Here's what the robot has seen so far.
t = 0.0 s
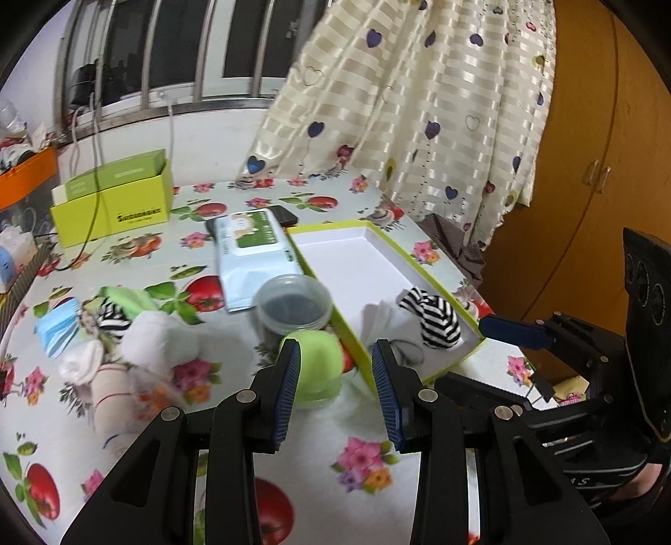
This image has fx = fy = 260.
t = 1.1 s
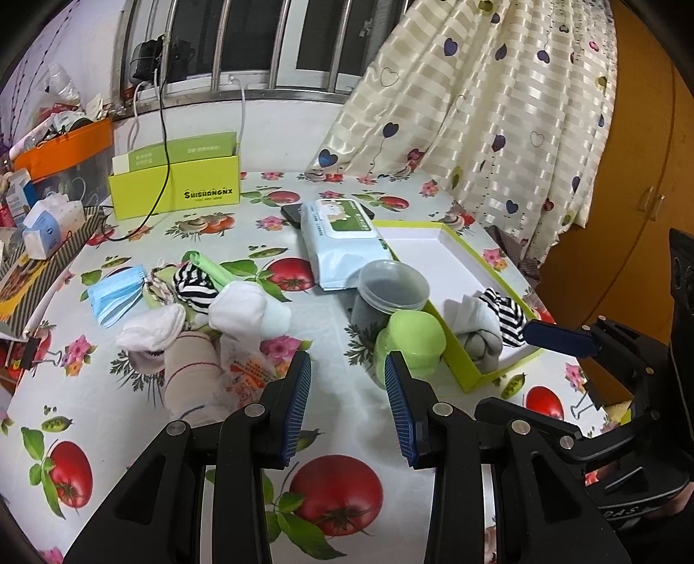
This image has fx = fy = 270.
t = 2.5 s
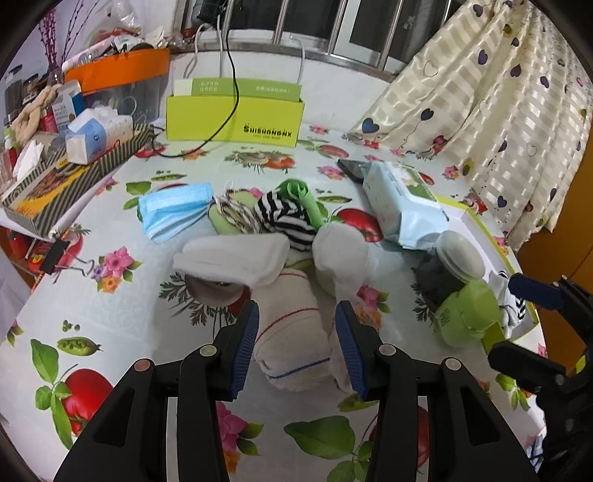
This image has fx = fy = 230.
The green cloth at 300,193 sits 7 inches from the camera.
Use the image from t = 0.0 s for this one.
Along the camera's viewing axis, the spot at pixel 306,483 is 6 inches out.
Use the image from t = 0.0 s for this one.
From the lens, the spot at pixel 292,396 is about 4 inches away.
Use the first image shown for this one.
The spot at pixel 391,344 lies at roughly 9 inches from the camera.
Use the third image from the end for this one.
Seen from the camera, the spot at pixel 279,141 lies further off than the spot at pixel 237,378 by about 13 inches.
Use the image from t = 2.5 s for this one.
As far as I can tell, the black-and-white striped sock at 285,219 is 7 inches from the camera.
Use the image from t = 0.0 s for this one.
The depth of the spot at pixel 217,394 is 8 inches.
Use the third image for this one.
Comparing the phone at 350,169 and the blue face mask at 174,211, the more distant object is the phone.
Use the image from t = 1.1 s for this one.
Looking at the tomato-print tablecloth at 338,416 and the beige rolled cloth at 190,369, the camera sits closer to the beige rolled cloth.
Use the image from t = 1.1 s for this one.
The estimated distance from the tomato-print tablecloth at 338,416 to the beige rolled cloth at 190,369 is 5 inches.
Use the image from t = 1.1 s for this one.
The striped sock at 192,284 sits 8 inches from the camera.
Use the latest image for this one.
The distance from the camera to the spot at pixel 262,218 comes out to 8 inches.
